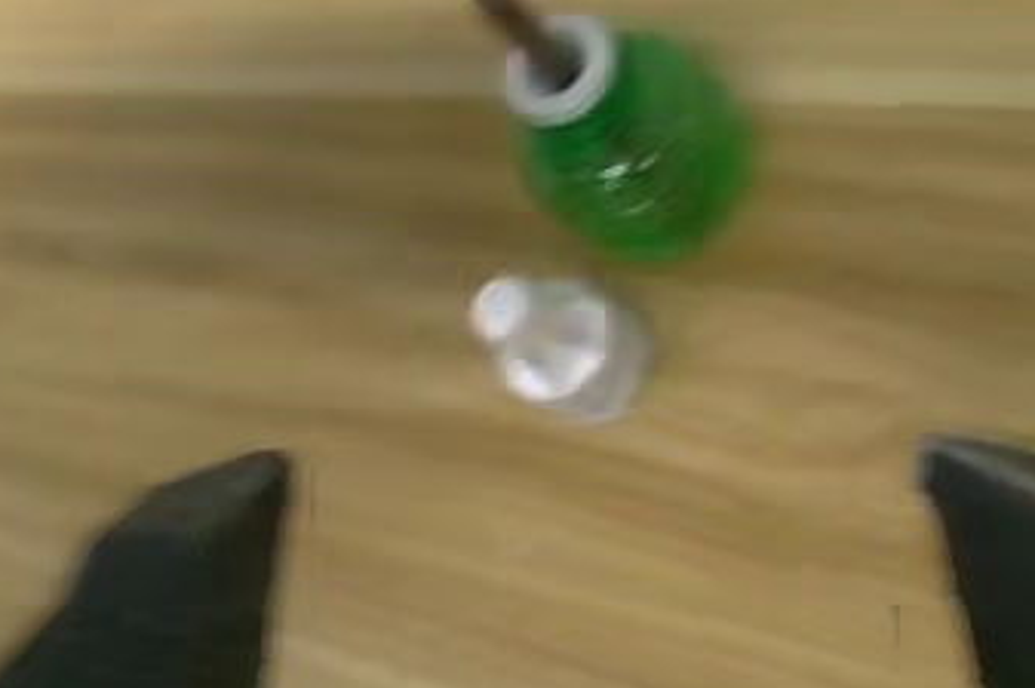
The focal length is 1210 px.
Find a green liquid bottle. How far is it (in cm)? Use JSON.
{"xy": [640, 145], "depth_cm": 22.6}
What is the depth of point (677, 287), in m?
0.262
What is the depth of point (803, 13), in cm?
26.5
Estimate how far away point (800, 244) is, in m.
0.250
